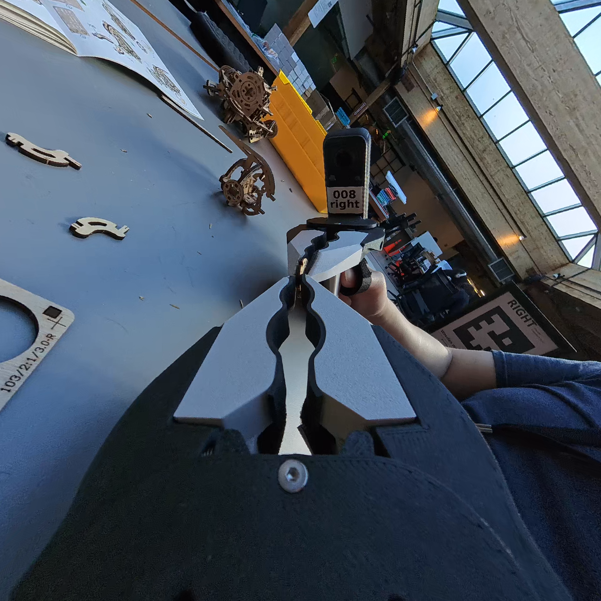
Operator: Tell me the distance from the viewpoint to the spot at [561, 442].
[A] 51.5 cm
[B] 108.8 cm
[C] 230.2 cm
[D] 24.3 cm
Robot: D
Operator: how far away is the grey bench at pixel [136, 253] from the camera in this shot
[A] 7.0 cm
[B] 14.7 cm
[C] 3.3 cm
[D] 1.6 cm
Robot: B
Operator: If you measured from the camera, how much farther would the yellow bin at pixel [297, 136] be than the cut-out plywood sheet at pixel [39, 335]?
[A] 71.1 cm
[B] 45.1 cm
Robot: B
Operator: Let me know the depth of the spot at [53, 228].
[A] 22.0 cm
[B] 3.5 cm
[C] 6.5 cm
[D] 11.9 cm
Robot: D
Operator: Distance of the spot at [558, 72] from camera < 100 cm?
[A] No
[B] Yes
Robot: A
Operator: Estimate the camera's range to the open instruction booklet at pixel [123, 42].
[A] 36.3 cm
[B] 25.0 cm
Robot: B
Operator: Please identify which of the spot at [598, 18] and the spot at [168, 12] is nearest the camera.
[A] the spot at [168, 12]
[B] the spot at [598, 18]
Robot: A
